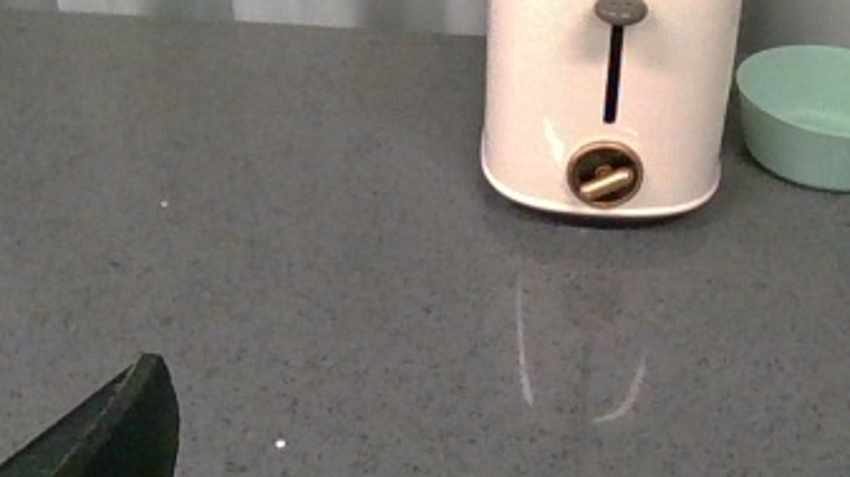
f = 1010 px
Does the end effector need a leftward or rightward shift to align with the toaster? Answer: Right.
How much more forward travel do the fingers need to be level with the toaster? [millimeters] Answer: 370 millimetres.
